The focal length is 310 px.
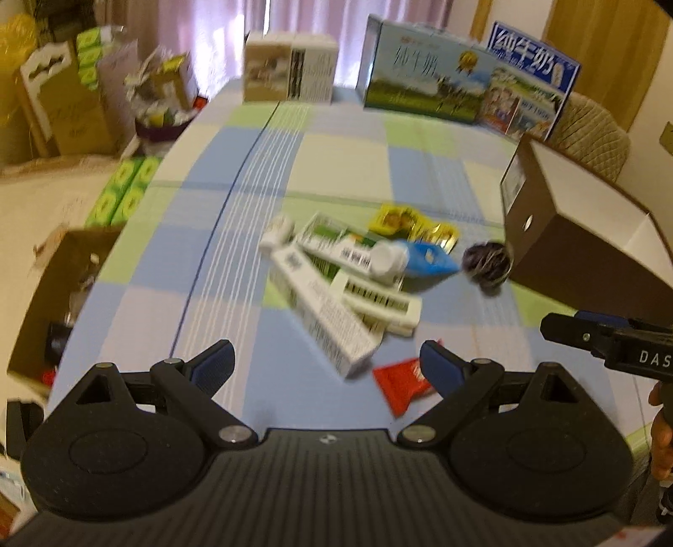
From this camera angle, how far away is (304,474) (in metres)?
0.049

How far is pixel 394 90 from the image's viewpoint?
1.871ft

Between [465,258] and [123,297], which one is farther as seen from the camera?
[465,258]

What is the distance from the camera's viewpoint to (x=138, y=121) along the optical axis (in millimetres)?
891

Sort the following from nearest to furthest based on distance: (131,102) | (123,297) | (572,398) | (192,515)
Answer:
(192,515) < (572,398) < (123,297) < (131,102)

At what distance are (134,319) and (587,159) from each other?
1154mm

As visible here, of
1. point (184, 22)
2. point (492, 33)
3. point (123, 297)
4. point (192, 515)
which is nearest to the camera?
point (192, 515)

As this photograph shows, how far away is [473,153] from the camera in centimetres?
55.6

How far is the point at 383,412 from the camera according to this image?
240 mm

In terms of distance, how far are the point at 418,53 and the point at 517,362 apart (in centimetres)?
57.1

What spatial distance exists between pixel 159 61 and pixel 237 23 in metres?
0.543

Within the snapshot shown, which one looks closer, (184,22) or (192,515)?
(192,515)

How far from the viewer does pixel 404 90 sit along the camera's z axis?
0.571 metres

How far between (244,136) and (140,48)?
1.426 meters

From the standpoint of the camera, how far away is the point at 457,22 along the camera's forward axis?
97.2 cm

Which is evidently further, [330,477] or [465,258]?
[465,258]

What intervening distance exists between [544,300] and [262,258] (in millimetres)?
357

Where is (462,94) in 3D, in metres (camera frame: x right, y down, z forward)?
(0.297, -0.387, 0.576)

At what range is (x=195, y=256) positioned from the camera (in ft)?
1.039

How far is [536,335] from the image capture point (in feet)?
0.998

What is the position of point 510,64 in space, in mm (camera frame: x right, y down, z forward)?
(422, -470, 521)

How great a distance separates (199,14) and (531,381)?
175.4 cm

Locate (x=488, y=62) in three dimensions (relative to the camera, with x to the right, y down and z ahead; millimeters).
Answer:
(345, -445, 506)
